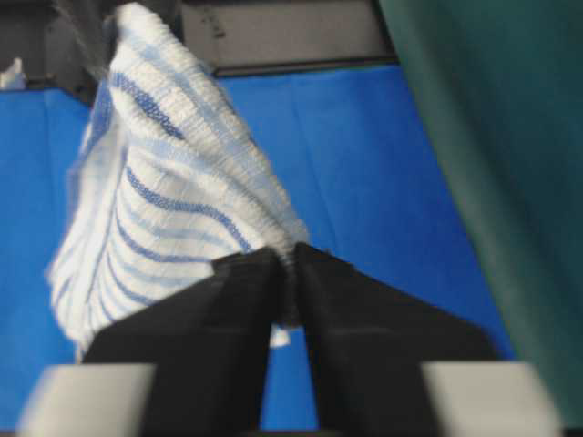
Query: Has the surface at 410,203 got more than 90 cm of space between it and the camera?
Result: no
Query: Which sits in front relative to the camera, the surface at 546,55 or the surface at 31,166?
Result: the surface at 546,55
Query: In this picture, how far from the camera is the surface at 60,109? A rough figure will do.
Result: ~61 cm
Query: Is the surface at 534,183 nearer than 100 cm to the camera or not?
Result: yes
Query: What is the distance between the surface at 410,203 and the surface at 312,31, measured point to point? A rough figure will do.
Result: ~23 cm
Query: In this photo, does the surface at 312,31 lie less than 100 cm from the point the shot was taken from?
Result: yes
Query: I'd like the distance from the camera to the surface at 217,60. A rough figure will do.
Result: ~65 cm
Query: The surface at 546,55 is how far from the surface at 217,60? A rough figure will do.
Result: ~34 cm
